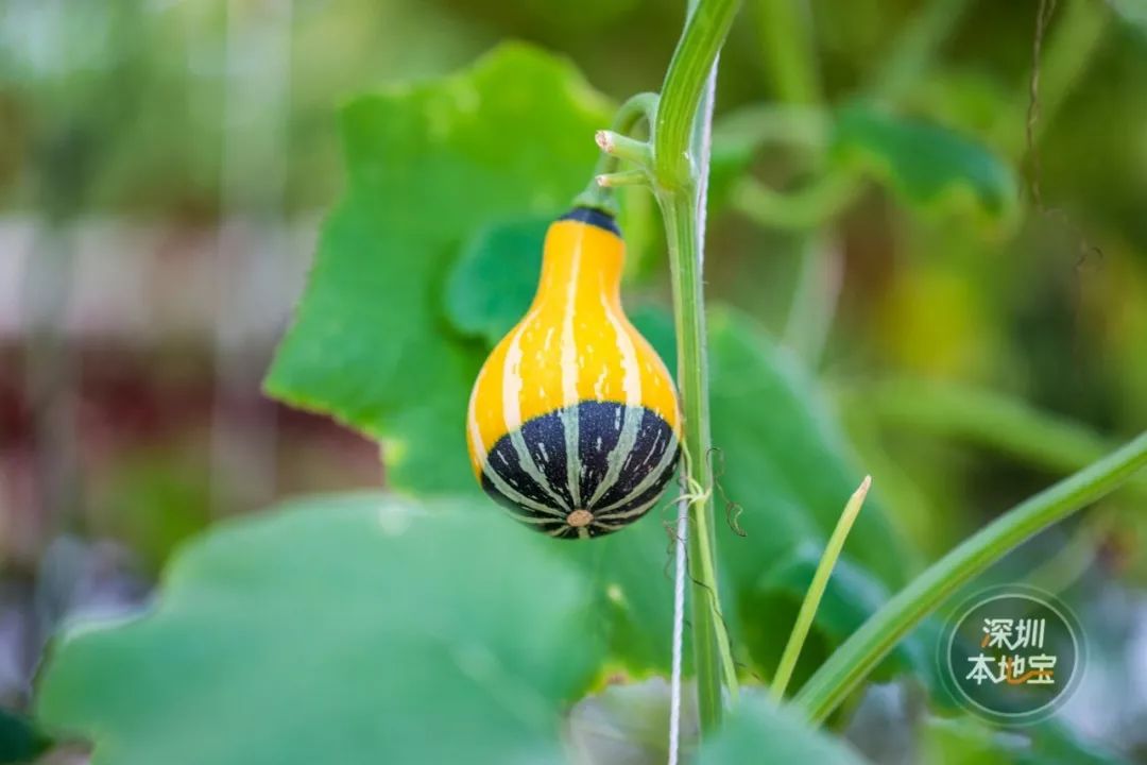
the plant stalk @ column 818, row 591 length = 8 cm
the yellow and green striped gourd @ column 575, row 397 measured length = 11 cm
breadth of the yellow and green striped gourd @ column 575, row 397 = 7 cm
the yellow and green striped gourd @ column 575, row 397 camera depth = 55 cm
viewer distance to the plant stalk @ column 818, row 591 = 55 cm
